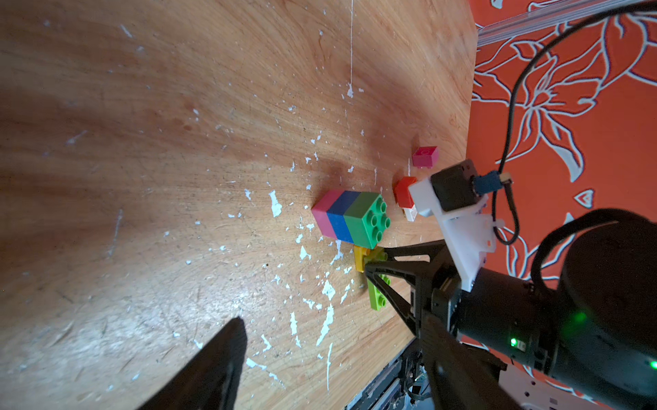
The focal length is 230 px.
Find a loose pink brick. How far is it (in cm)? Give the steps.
Pixel: (425, 156)
Edge pixels: (412, 157), (438, 156)
Apparent size = sqrt((438 - 412)^2 + (157 - 156)^2) = 26 px
Actual size: about 4.0 cm
Distance = focal length * actual size / apparent size = 230 * 4.0 / 26 = 35.4 cm
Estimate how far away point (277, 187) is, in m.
0.183
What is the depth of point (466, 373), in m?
0.065
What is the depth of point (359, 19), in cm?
24.4
